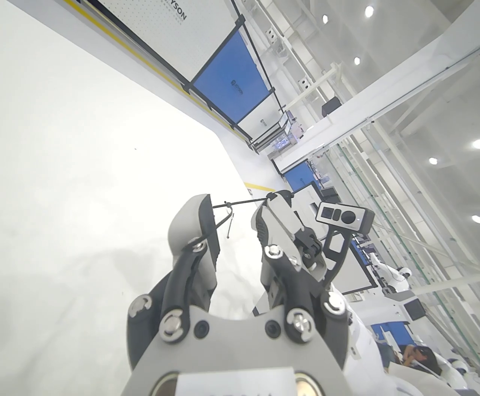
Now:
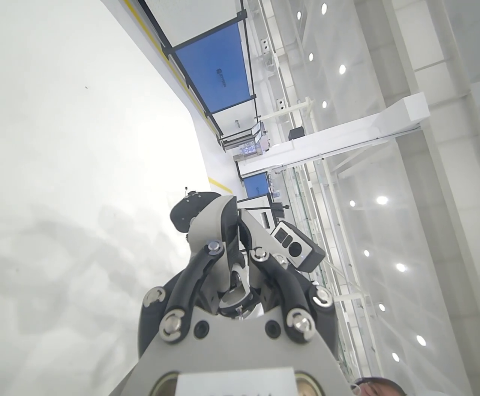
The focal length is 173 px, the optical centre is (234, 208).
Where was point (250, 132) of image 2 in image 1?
[278, 125]
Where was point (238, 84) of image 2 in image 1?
[254, 85]
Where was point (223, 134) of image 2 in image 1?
[252, 138]
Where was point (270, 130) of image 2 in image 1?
[299, 115]
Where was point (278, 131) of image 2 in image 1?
[309, 112]
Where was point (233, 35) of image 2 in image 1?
[237, 43]
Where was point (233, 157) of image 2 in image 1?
[267, 156]
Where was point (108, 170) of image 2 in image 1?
[160, 205]
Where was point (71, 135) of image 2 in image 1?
[128, 186]
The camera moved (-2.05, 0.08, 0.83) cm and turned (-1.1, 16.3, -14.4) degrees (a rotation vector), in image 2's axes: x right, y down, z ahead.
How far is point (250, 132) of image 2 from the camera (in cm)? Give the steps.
In image 1: (278, 125)
Lens distortion: small
With the camera's turn undone = (278, 125) rotated by (1.1, -16.3, 14.4) degrees = (247, 132)
Parallax in x = 247 - 250 = -3 px, too small to triangulate
Estimated depth: about 366.8 cm
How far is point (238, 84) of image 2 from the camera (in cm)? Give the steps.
In image 1: (254, 85)
Lens distortion: small
With the camera's turn undone = (254, 85) rotated by (1.1, -16.3, 14.4) degrees = (235, 85)
Parallax in x = 235 - 238 = -3 px, too small to triangulate
Estimated depth: about 248.1 cm
